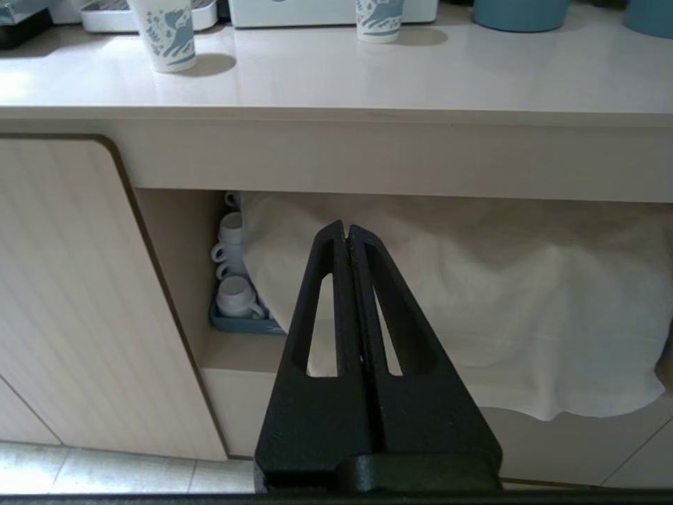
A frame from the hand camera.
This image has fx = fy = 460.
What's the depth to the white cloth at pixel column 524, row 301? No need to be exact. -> 74 cm
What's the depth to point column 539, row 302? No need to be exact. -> 73 cm
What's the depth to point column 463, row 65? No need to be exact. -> 52 cm
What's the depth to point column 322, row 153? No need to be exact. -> 48 cm
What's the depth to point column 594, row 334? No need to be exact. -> 75 cm
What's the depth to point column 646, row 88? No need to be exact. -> 48 cm
